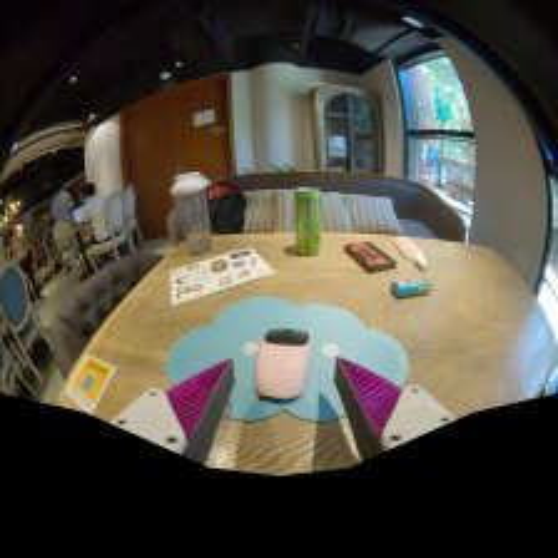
### the mouse at pixel [282, 354], width
In cm, please.
5.3 cm

